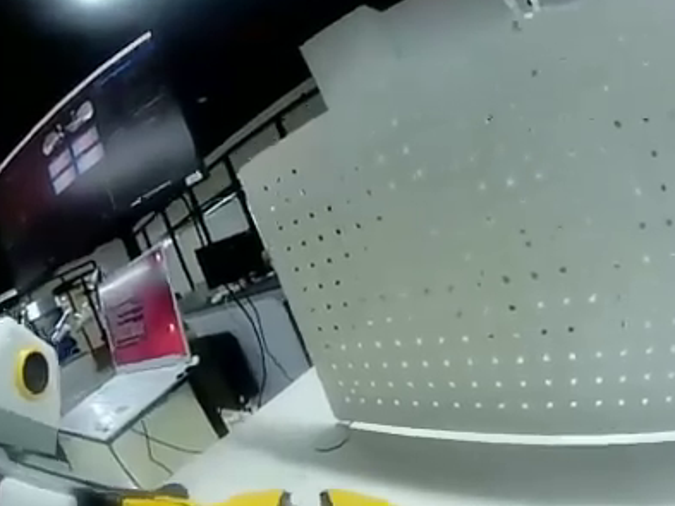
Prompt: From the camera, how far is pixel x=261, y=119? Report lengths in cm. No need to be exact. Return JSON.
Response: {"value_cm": 405}

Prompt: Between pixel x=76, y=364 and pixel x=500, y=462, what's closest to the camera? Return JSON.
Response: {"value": "pixel x=500, y=462"}

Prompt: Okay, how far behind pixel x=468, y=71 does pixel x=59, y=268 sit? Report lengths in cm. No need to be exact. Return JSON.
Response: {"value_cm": 39}

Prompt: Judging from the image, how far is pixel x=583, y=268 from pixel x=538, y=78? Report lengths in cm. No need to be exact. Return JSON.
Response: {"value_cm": 15}

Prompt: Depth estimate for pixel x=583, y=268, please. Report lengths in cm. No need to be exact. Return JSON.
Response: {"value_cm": 24}

